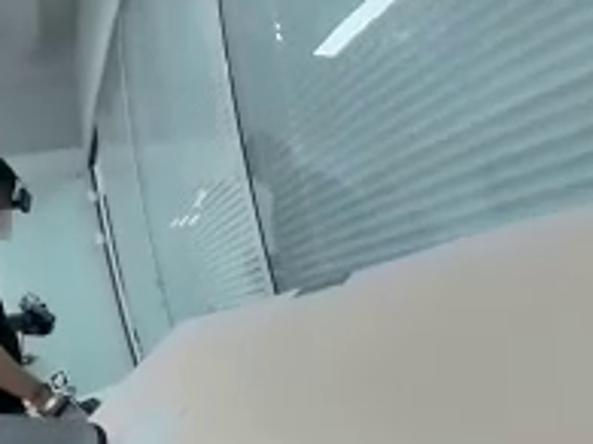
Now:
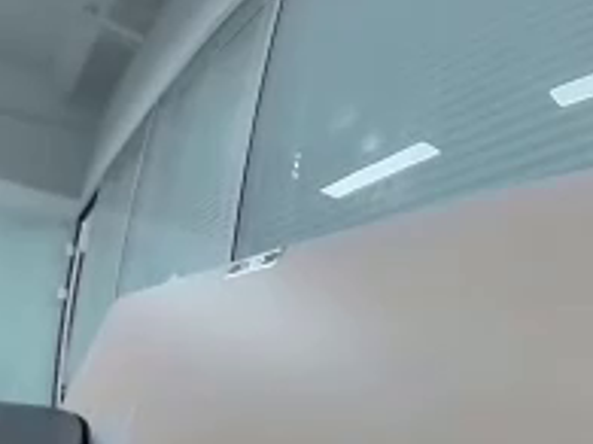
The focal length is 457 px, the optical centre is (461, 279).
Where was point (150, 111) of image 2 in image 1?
[115, 25]
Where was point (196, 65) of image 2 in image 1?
out of view
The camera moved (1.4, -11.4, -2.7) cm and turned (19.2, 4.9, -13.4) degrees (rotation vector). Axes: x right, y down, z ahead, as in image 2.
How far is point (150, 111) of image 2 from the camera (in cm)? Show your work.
Match in image 1: (115, 25)
Lens distortion: too large to triangulate
Depth ≈ 185.9 cm
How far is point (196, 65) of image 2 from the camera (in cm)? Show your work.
Match in image 1: out of view, so can't triangulate
Depth ≈ 152.0 cm
